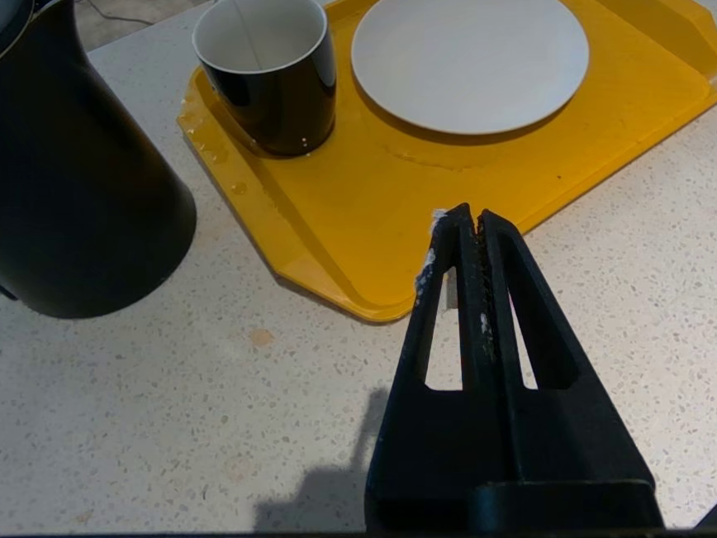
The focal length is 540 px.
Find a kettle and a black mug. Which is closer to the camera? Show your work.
Kettle: pixel (45, 201), depth ≈ 28.3 cm
Black mug: pixel (261, 33), depth ≈ 40.0 cm
Depths: 28.3 < 40.0
Closer: kettle
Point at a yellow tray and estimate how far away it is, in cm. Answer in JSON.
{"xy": [334, 207], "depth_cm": 40.1}
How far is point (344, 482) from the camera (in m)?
0.303
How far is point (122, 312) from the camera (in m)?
0.360
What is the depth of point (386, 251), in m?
0.381
